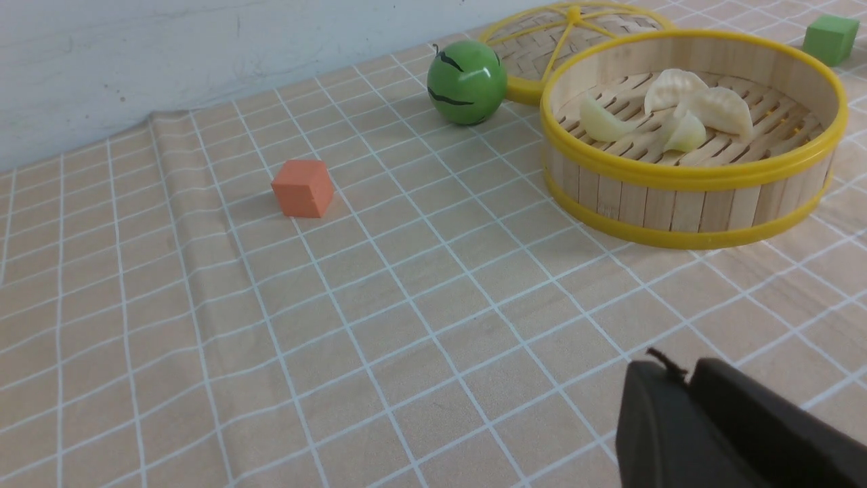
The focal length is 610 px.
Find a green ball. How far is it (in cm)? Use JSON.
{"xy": [468, 78], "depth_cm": 55.7}
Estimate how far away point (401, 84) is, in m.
0.688
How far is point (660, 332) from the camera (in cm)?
38.8
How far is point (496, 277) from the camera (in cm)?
44.4
